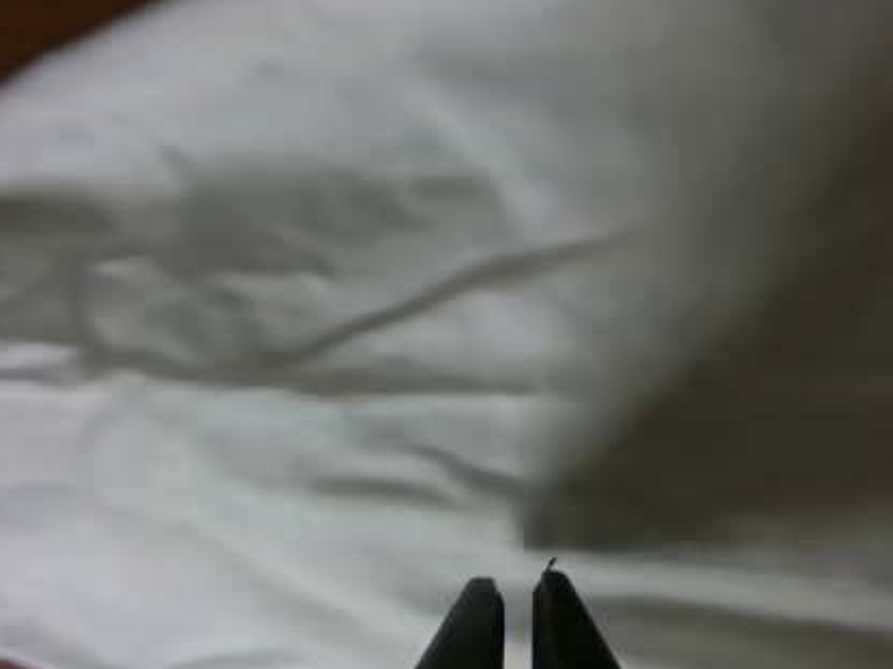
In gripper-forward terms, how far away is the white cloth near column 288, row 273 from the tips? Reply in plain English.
The forward offset of the white cloth from the gripper's fingertips along the approach axis is 0.056m.
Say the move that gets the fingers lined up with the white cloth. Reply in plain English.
The in-plane displacement between the gripper axis and the white cloth amounts to 0.043m left and 0.034m up.
